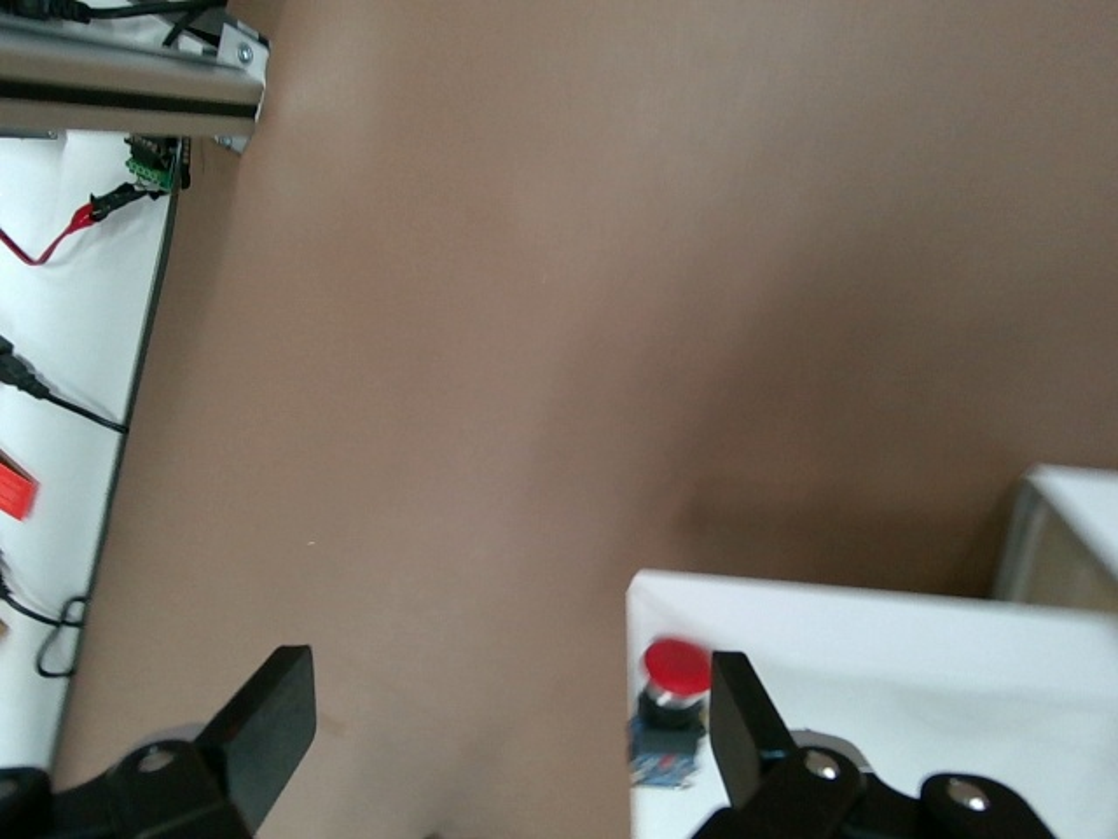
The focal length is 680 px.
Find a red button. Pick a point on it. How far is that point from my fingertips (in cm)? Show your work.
Where the fingertips would meet: pixel (518, 668), depth ≈ 16.4 cm
Red button: pixel (676, 665), depth ≈ 31.1 cm
Forward = object depth - fingertip depth = 31.1 - 16.4 = 14.7 cm
Right of the fingertips ≈ 6.3 cm
Down from the fingertips ≈ 5.2 cm
Straight-line distance = √(forward² + right² + down²) = √(14.7² + 6.3² + 5.2²) = 16.8 cm
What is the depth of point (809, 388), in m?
0.442
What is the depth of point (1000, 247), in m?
0.386
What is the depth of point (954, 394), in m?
0.421
